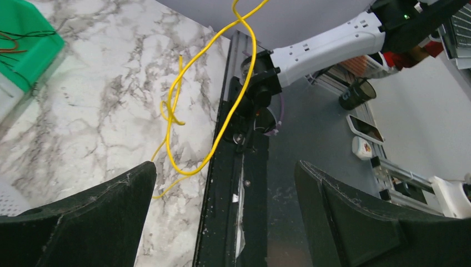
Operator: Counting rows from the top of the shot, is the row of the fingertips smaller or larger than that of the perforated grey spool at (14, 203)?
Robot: Smaller
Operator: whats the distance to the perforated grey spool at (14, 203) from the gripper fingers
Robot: Roughly 311 millimeters
